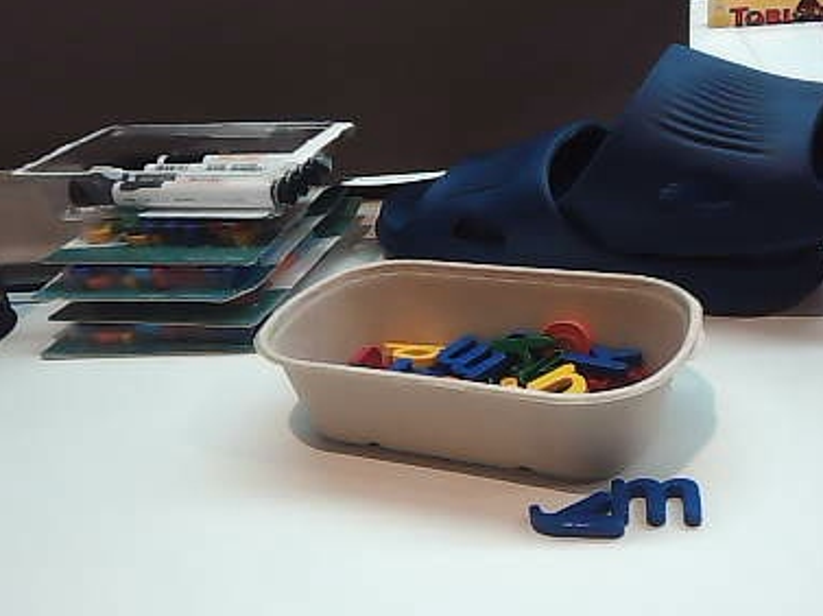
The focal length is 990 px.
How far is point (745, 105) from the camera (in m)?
0.49
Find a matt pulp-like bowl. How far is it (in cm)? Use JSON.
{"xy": [483, 396], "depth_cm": 37.6}
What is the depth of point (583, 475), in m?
0.39
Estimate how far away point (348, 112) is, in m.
0.69
